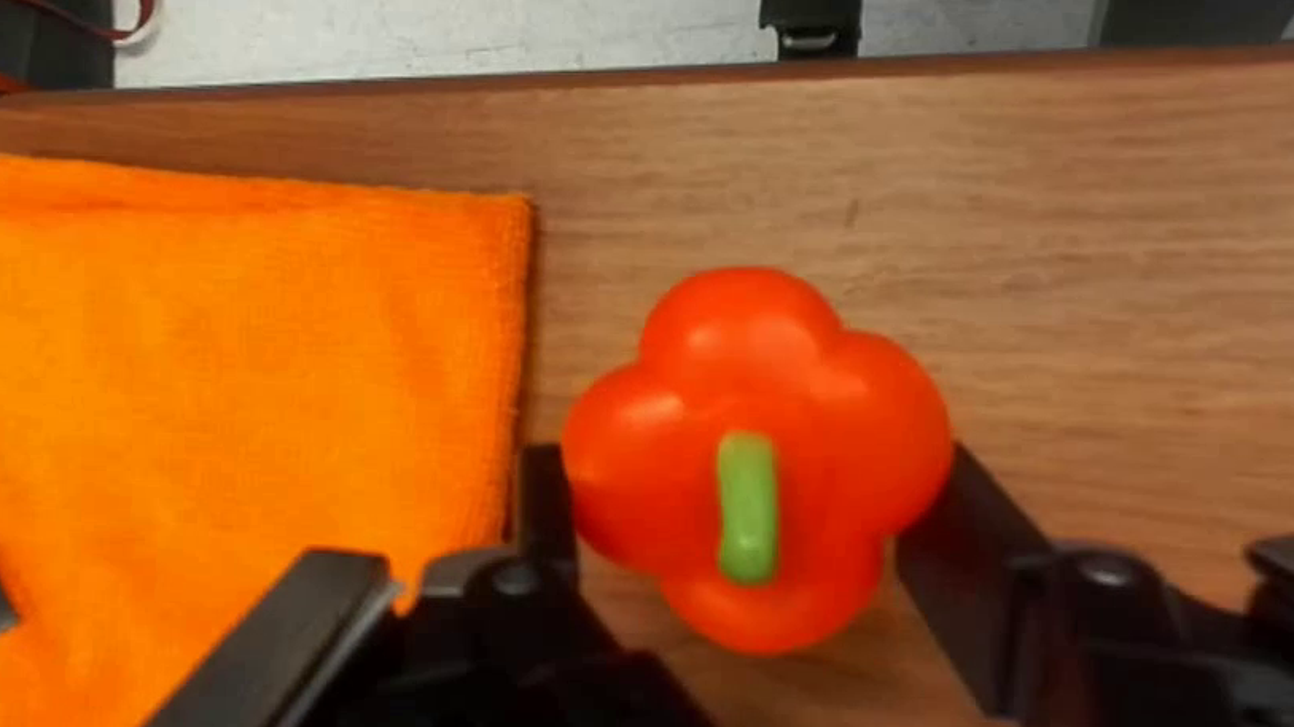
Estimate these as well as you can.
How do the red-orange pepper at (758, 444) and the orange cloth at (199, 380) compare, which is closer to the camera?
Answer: the red-orange pepper
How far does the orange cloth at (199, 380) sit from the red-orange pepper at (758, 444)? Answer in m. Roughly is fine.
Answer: 0.15 m
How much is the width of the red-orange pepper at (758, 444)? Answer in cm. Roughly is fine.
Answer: 4 cm
